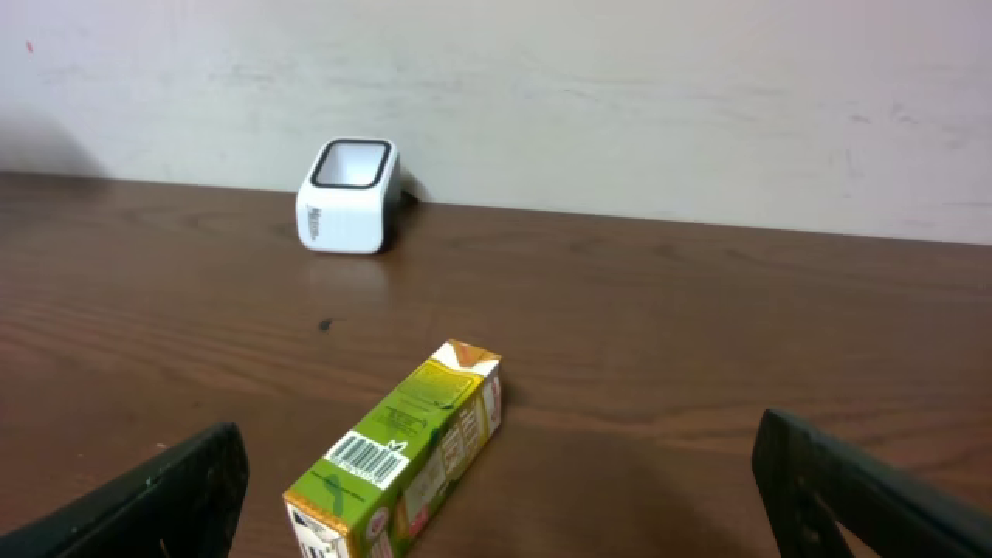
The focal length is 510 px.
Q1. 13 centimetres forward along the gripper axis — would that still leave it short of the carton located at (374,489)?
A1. No

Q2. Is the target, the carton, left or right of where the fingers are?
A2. left

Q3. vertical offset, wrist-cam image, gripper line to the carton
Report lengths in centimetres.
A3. down: 9.9

